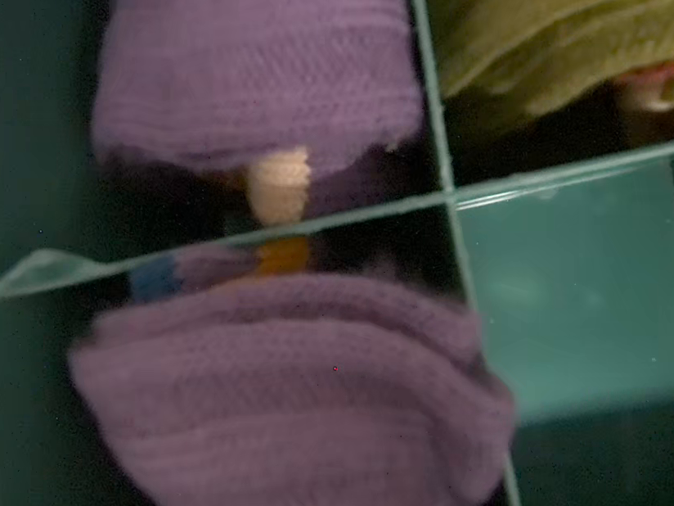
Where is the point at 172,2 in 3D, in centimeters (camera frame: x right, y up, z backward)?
(-2.2, 3.1, -7.3)

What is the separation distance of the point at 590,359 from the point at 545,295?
0.71 inches

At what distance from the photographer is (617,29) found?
66mm

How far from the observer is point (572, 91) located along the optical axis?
7.0 cm

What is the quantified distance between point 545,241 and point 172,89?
0.097 metres

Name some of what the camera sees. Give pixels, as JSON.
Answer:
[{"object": "purple sock", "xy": [298, 440]}]

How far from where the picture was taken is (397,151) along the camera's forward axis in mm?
78

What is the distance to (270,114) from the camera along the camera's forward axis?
0.069 m

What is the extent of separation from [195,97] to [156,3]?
15 millimetres

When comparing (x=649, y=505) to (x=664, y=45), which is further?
(x=649, y=505)

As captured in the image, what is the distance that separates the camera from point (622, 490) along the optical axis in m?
0.134

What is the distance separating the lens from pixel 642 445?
13.4 centimetres

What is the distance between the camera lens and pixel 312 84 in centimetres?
6.8

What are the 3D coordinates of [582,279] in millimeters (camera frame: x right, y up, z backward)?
(60, -6, -134)

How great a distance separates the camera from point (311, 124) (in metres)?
0.069

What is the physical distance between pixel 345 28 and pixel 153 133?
0.098ft
